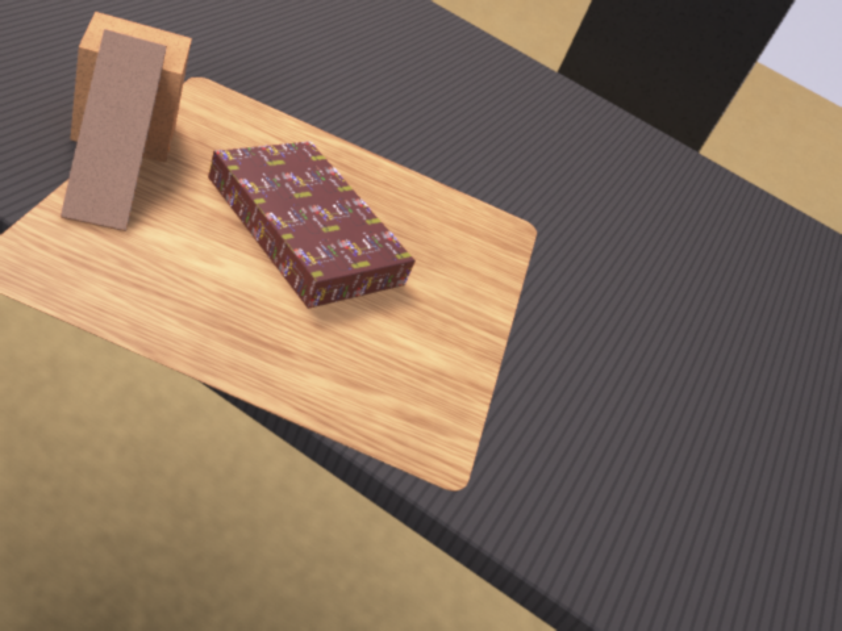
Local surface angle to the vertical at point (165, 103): 0°
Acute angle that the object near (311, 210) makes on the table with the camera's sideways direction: 53°
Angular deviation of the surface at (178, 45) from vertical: 90°
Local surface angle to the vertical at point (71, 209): 49°
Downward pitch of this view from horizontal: 39°
